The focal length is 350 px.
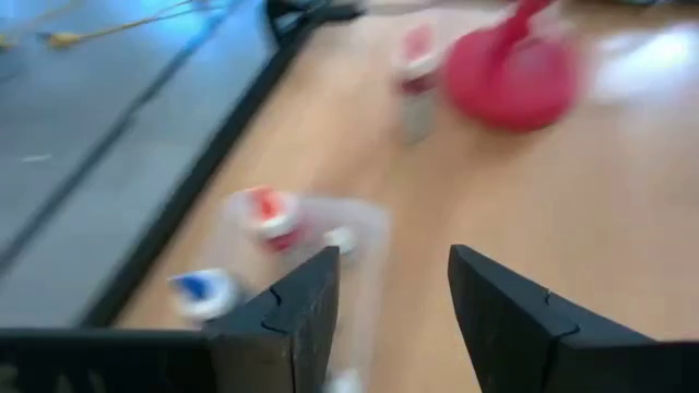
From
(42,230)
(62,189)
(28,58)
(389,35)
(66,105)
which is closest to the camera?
(389,35)

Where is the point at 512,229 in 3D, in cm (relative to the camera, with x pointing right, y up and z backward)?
(14.0, -2.6, -30.8)

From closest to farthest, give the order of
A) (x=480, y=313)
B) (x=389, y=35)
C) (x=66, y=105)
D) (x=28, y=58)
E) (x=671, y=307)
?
(x=480, y=313) → (x=671, y=307) → (x=389, y=35) → (x=66, y=105) → (x=28, y=58)

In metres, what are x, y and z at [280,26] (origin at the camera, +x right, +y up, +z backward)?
(-0.097, 0.233, -0.472)

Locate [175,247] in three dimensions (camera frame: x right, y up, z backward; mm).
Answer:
(-166, -44, -330)

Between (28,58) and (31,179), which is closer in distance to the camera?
(31,179)

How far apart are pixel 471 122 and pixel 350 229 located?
0.575 feet

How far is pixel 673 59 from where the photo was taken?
1.279ft

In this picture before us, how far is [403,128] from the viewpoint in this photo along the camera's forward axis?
0.364m

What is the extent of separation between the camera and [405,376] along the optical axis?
0.850 feet

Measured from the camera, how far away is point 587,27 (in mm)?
430

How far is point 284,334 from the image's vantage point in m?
0.058

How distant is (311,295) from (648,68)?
490 mm

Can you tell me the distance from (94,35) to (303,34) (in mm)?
2200

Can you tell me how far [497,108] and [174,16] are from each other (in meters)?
2.238

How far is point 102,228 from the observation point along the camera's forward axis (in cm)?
128.7

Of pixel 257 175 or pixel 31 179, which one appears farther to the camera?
pixel 31 179

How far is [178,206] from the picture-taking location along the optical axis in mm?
346

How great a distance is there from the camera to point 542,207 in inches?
12.43

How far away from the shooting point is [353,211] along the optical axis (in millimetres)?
333

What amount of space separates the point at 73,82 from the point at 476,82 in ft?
7.121

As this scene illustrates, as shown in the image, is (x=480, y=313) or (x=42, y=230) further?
(x=42, y=230)

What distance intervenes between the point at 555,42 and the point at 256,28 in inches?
67.51
